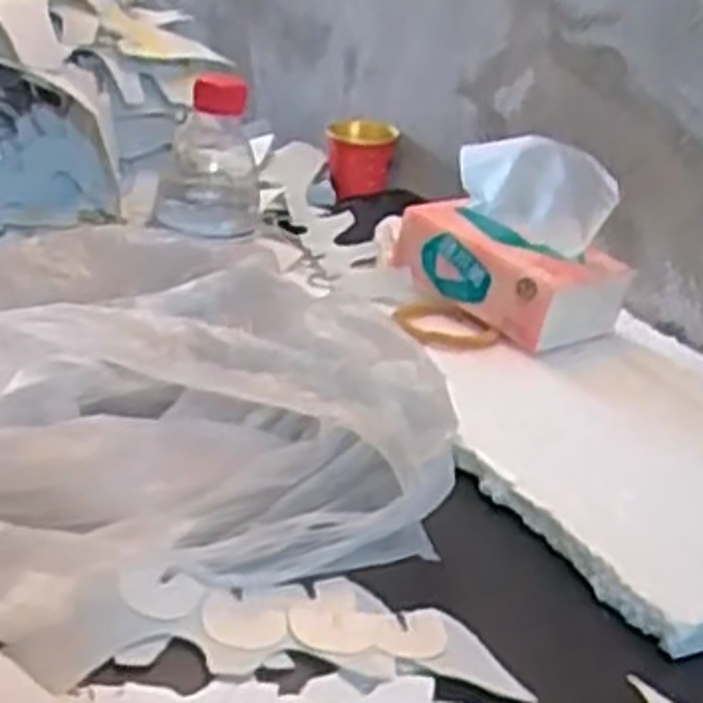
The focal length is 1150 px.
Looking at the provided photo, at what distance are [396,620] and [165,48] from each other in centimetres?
44.4

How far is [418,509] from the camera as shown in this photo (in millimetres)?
525

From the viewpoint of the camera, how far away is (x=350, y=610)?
1.653ft

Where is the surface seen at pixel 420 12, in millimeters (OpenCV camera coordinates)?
(63, -312, 1050)

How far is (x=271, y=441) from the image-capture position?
1.877 ft

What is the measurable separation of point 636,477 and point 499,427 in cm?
7.8

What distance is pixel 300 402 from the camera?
53.7 cm

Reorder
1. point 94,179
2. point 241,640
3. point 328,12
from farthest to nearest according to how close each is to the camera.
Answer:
point 328,12 > point 94,179 > point 241,640

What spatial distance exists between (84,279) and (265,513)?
186 millimetres

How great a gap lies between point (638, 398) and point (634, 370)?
0.126 feet

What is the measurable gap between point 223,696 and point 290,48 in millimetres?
876

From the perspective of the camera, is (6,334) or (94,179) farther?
(94,179)

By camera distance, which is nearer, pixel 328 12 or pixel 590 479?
pixel 590 479

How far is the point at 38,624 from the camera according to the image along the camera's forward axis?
16.67 inches

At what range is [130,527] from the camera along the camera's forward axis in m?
0.501

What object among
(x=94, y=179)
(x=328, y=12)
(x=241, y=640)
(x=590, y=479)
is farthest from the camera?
(x=328, y=12)

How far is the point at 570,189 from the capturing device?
2.581 ft

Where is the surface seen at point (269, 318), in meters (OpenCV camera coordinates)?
(-0.041, -0.016, 0.572)

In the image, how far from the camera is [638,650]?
1.728 ft

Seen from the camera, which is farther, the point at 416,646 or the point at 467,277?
the point at 467,277

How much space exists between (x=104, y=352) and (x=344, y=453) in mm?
123

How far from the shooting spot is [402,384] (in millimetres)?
555

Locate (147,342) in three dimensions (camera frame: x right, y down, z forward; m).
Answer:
(-0.097, -0.004, 0.543)
